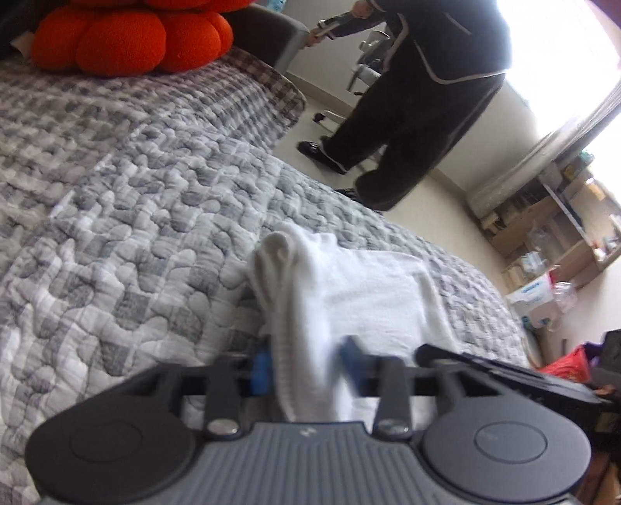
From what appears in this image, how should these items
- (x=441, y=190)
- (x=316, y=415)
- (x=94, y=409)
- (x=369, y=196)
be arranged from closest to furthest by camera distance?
(x=94, y=409) → (x=316, y=415) → (x=369, y=196) → (x=441, y=190)

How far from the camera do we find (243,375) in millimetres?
88

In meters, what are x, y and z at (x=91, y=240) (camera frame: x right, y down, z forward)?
(-0.130, -0.020, 0.139)

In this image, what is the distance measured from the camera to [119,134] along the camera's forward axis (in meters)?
0.208

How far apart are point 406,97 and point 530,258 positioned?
154.8 cm

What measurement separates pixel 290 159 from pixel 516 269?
1.713 meters

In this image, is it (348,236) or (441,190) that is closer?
(348,236)

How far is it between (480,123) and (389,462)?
240.3cm

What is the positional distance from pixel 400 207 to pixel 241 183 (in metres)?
1.341

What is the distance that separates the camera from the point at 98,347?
11.1 centimetres

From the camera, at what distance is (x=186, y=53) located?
300mm

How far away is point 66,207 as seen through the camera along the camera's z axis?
14.0 centimetres

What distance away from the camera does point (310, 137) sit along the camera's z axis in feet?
4.428

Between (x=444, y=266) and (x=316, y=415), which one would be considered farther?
(x=444, y=266)

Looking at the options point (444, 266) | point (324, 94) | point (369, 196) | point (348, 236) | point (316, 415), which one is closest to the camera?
point (316, 415)

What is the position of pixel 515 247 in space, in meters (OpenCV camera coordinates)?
(1.749, -0.224, 1.983)

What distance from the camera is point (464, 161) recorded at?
1944 millimetres

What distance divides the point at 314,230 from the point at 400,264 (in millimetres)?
79

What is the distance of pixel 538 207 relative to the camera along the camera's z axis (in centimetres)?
169.9

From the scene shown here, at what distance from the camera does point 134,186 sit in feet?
0.578

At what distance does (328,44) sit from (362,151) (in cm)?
114.1

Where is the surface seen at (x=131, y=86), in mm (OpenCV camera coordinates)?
(-228, -244, 266)

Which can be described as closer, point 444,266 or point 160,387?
point 160,387
